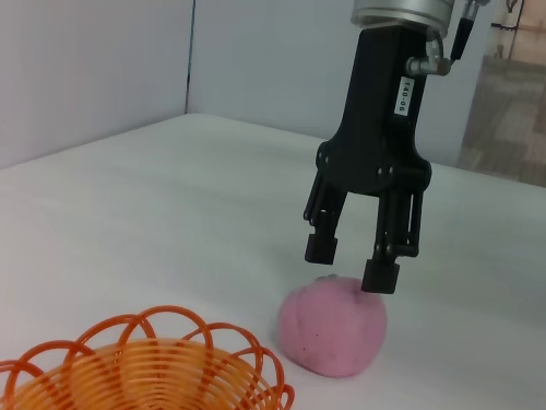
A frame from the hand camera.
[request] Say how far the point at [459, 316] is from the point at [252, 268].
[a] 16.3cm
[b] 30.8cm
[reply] [a] 16.3cm
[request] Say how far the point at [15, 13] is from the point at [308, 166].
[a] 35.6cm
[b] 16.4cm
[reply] [a] 35.6cm
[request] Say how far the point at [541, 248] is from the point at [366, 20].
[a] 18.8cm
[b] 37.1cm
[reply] [b] 37.1cm
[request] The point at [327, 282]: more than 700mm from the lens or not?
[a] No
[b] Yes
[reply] [a] No
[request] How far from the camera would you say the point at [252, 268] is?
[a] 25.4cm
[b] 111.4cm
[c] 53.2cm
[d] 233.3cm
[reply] [c] 53.2cm
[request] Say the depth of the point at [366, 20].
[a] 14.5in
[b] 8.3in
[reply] [a] 14.5in
